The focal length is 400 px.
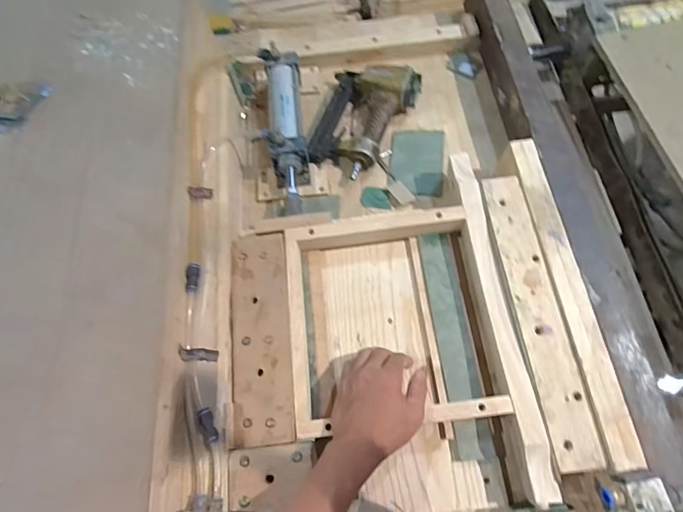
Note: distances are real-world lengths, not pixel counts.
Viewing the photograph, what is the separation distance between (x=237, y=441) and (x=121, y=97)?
1.688ft

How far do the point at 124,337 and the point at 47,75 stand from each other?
1.594 feet

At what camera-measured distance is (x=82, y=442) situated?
0.443 m

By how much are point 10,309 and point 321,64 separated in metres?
0.659

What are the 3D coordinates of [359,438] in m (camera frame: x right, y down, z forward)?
(0.021, 0.205, 0.454)

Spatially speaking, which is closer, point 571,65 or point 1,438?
point 1,438

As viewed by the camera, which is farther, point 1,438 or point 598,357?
point 598,357

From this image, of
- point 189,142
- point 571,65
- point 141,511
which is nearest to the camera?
point 141,511

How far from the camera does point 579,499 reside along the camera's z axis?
528 mm

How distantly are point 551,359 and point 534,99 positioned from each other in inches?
16.67

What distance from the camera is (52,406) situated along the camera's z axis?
0.450 meters

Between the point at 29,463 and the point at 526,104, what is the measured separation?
0.832 metres

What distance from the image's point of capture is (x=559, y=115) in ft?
2.517

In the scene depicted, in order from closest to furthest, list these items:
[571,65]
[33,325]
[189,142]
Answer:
[33,325] < [189,142] < [571,65]

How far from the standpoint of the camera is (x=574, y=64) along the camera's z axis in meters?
0.744

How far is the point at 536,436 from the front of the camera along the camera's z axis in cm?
48.5

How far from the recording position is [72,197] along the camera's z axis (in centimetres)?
53.6

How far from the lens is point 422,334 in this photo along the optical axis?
0.592 metres

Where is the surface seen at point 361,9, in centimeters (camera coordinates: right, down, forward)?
(8.8, -106.5, 174.3)

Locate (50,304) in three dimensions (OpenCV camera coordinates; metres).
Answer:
(-0.342, 0.057, 0.474)

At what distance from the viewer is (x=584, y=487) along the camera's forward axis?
0.527 meters

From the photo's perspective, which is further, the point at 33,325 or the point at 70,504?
the point at 33,325

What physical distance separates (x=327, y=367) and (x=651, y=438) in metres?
0.402
